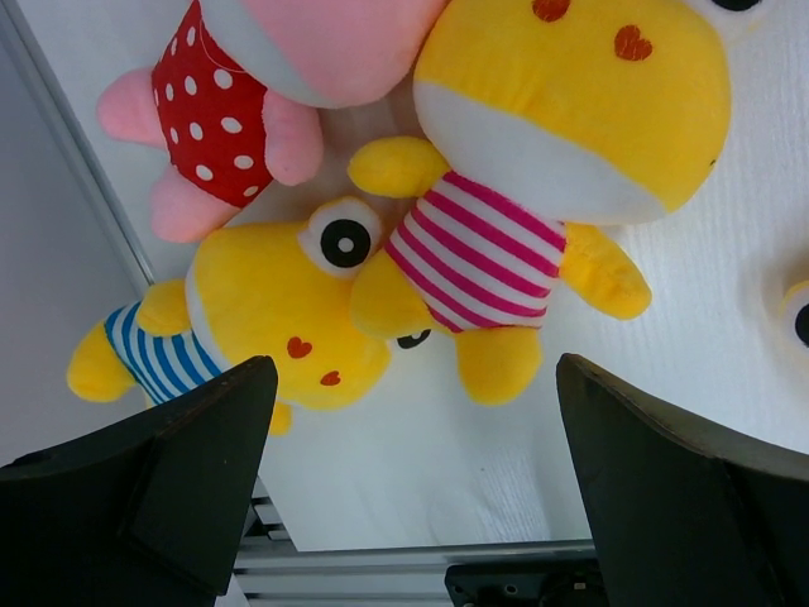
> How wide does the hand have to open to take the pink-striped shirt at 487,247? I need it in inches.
The pink-striped shirt at 487,247: about 2.9 in.
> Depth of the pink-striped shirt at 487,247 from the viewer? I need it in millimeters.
It's 204 mm away.
